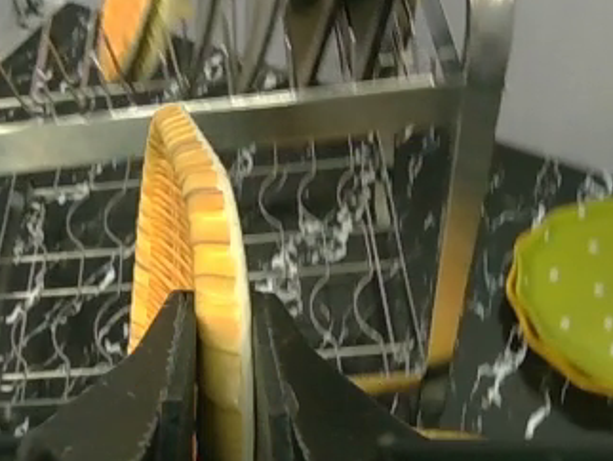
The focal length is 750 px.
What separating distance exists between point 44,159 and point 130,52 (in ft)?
0.223

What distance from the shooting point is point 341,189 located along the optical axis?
78.3 centimetres

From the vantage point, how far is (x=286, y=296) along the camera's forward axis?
710mm

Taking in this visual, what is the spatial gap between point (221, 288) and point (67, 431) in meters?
0.056

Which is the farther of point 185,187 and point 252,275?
point 252,275

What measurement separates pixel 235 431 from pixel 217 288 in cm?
2.6

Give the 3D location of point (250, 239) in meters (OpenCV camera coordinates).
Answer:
(-0.058, 0.008, 0.752)

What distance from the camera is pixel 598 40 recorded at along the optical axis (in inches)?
26.27

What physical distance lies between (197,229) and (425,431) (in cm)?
52.1

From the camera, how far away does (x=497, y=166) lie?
2.590ft

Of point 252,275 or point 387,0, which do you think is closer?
point 387,0

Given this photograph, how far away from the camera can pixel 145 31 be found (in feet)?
1.150

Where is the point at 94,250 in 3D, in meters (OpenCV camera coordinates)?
(-0.218, 0.020, 0.750)

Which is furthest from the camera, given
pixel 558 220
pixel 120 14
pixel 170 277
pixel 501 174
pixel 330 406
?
pixel 501 174

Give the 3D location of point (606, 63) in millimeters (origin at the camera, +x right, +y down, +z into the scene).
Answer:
(263, -148, 680)

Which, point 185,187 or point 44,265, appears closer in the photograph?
point 185,187

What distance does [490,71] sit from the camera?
348 millimetres

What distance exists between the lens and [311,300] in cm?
70.6

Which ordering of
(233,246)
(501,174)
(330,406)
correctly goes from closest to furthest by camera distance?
(330,406) → (233,246) → (501,174)

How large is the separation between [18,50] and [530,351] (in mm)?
731

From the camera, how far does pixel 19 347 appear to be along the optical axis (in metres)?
0.690

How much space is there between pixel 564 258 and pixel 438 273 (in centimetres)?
25.7

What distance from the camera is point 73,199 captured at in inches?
31.29
